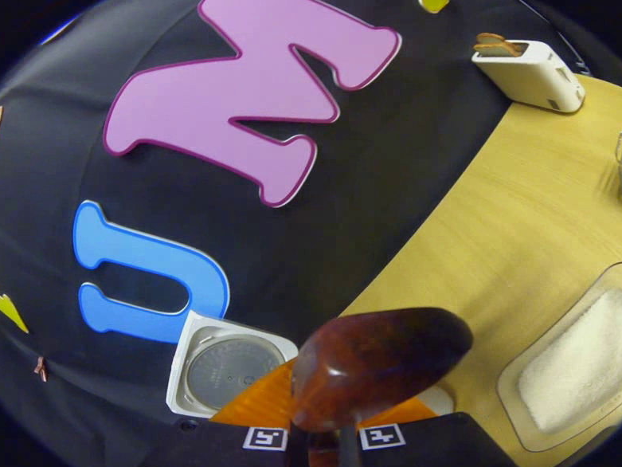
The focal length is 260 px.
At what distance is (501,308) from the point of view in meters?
0.32

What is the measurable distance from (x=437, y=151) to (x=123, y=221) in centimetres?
53.7

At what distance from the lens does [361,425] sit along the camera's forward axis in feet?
0.21

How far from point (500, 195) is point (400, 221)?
0.718 ft

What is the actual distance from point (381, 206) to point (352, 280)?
19.5 cm

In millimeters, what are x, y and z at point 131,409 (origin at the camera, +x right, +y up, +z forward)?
(-463, -494, 374)

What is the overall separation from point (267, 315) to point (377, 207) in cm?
32.2

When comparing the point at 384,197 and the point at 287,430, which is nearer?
the point at 287,430

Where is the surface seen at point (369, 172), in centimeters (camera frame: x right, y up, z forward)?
(9.3, 11.1, 39.3)

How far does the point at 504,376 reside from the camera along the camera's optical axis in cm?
19.2

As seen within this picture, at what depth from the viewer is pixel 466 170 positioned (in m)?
0.50

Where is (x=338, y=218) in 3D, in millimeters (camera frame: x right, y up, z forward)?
(45, 28, 422)

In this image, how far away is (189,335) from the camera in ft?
1.08

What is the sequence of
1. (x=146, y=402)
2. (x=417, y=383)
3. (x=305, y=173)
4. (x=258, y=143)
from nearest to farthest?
1. (x=417, y=383)
2. (x=258, y=143)
3. (x=305, y=173)
4. (x=146, y=402)

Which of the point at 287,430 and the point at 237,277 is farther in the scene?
the point at 237,277

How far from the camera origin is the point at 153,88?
217mm

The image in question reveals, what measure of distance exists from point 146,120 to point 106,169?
9.3cm

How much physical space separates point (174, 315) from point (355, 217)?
1.232 feet

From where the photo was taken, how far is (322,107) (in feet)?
0.99

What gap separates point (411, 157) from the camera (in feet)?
1.33

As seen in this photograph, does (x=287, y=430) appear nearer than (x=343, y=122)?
Yes

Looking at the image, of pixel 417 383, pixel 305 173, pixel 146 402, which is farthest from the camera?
pixel 146 402

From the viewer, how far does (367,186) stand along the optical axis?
0.41 metres
